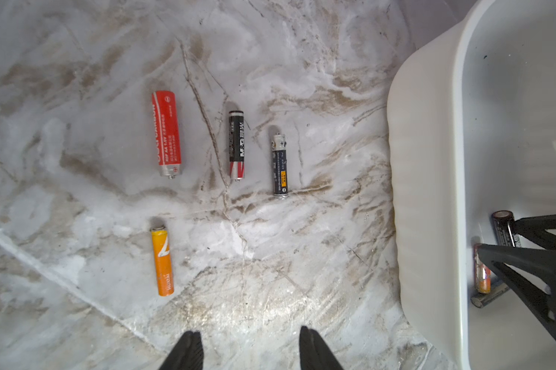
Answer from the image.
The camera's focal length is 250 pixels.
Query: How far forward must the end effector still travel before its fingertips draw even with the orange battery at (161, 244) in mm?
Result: 71
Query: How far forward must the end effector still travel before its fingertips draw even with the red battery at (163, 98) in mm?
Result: 97
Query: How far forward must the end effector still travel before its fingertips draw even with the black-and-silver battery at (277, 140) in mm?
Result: 110
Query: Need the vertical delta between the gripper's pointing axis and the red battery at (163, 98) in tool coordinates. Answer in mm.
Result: 72 up
